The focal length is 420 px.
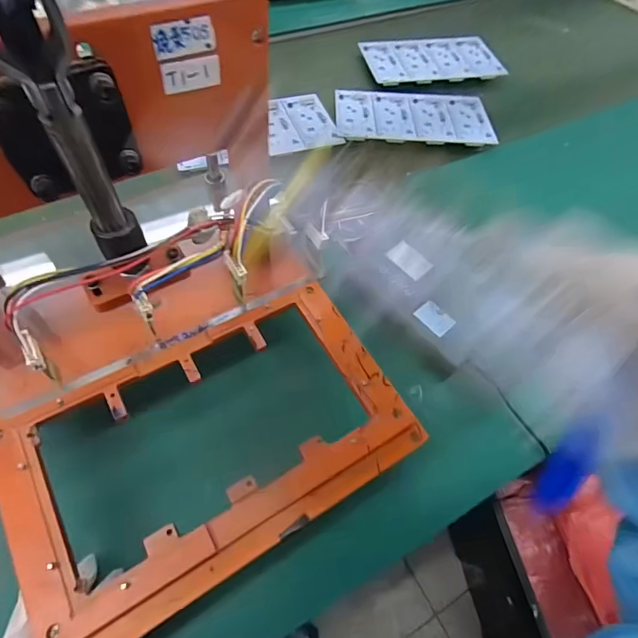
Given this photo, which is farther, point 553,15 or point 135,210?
point 553,15

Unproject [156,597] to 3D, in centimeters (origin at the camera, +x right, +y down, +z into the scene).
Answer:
(-9.7, 16.5, 24.8)

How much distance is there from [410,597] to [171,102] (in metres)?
1.099

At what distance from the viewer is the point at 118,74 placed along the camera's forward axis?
0.631 feet

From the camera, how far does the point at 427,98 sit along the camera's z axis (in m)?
0.640

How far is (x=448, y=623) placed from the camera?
94.4cm

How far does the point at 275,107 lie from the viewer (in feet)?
2.008

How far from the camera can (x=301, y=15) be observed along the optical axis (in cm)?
81.9

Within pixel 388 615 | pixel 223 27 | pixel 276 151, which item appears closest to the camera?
pixel 223 27

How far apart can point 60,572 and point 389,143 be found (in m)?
0.582

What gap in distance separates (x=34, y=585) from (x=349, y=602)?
0.886 meters

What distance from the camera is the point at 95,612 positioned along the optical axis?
23.9 cm

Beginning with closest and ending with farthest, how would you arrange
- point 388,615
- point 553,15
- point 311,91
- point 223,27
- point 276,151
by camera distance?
point 223,27 → point 276,151 → point 311,91 → point 553,15 → point 388,615

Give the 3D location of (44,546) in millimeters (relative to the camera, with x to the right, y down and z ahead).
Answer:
(-164, 136, 250)

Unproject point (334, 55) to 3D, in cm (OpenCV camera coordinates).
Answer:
(2.5, -43.6, 69.2)

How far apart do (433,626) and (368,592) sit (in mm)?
159

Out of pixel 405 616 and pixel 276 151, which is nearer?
pixel 276 151

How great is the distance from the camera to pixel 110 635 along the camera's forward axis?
0.790 ft

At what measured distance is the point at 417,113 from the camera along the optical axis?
0.614 meters

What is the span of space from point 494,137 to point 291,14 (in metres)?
0.498

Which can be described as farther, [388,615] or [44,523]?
[388,615]

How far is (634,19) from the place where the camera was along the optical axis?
2.990ft

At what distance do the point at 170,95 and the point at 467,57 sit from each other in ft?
2.235
